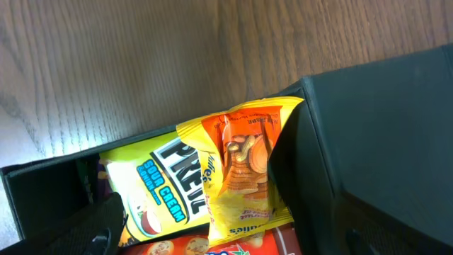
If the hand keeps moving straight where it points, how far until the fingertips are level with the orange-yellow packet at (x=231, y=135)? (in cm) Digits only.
4.1
